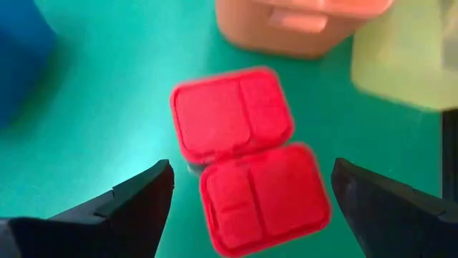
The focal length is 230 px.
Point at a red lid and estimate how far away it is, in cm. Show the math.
Pixel: (268, 208)
Endpoints: (206, 215), (322, 184)
Size in pixels = sqrt((322 - 206)^2 + (215 - 184)^2) = 120 px
Real size ≈ 6.6 cm
Depth = focal length * real size / size in pixels = 230 * 6.6 / 120 = 12.7 cm
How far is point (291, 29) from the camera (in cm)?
18.9
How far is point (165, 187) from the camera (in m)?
0.093
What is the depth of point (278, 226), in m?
0.120
